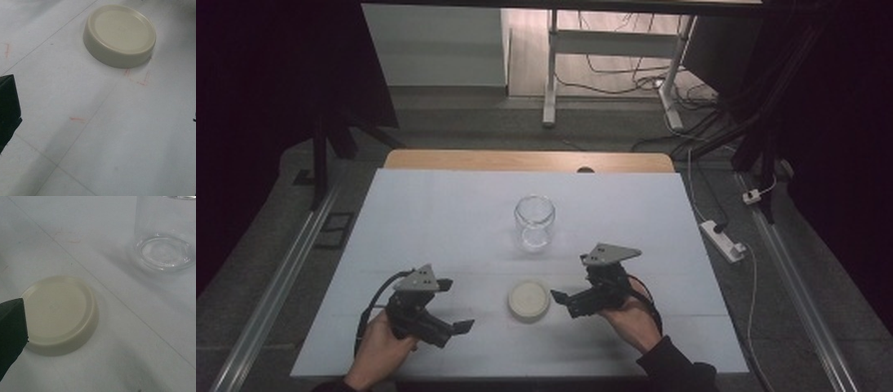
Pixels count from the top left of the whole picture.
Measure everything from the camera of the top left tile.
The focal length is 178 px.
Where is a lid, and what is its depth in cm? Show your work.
Pixel: (120, 34)
Edges: (85, 26), (153, 47)
Apparent size = sqrt((153 - 85)**2 + (47 - 26)**2) = 71 px
Real size ~ 7.9 cm
Depth = focal length * real size / apparent size = 178 * 7.9 / 71 = 19.8 cm
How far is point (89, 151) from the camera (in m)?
0.150
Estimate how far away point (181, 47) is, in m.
0.236
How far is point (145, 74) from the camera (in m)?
0.200
